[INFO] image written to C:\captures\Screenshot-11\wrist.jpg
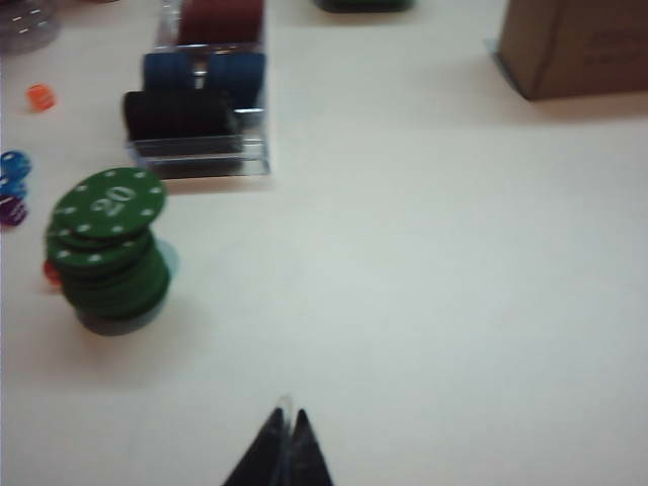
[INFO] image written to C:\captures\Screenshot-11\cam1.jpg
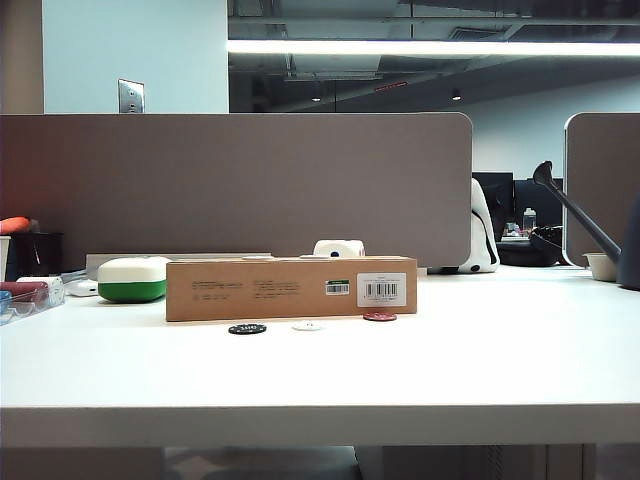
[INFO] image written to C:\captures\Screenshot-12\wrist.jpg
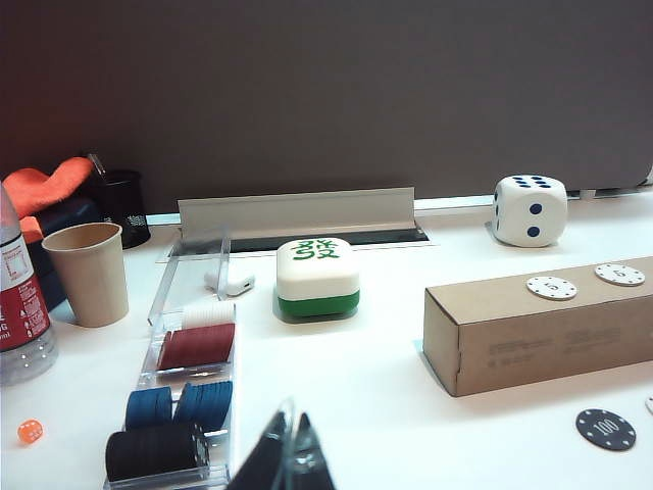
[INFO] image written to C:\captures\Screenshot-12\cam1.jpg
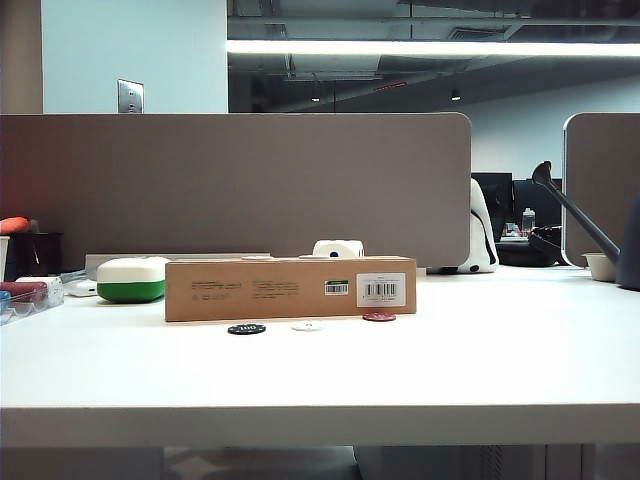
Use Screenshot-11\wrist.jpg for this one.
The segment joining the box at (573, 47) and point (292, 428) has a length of 273 mm.
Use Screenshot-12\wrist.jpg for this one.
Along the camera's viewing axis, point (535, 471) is 308 mm out.
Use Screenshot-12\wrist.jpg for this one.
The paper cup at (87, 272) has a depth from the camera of 464 mm.
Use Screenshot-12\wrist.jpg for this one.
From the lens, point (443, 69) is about 691 mm away.
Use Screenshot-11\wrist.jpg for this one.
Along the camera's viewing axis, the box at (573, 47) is 282 mm out.
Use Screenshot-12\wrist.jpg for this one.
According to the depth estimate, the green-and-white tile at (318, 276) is 465 mm from the camera.
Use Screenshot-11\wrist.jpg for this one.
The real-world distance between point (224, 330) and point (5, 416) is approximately 90 mm.
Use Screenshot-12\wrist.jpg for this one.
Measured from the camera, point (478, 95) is 711 mm away.
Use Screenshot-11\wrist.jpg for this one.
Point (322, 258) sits 230 mm from the camera.
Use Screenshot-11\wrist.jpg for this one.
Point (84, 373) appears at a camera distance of 193 mm.
